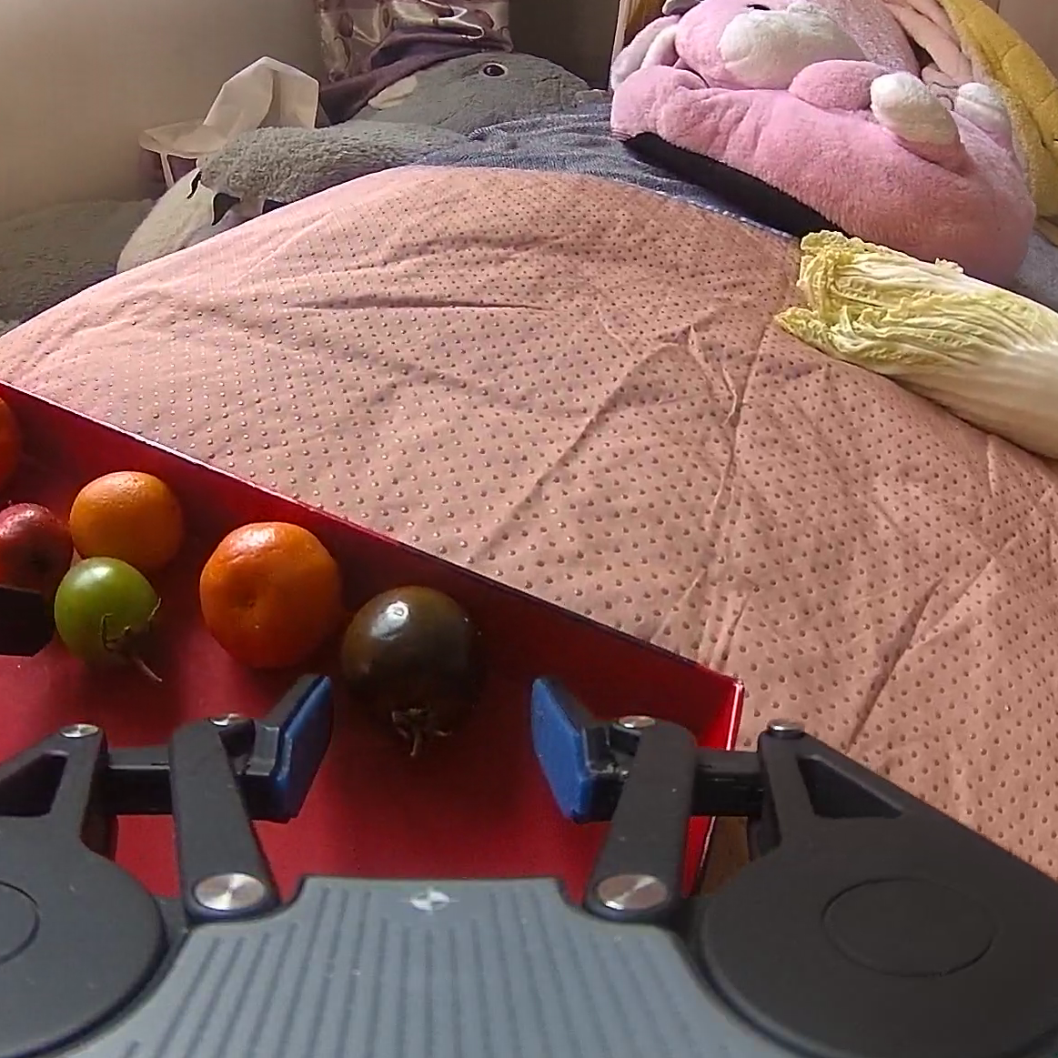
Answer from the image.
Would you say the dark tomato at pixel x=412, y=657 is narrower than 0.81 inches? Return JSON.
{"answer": false}
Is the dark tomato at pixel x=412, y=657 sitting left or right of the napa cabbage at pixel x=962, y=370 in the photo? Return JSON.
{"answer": "left"}
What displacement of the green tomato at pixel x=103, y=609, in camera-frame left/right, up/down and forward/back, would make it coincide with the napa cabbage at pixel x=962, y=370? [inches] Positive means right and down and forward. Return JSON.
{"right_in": 14.0, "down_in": -4.0, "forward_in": 3.8}
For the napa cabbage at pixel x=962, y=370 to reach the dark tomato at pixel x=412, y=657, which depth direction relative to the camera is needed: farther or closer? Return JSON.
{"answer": "closer"}
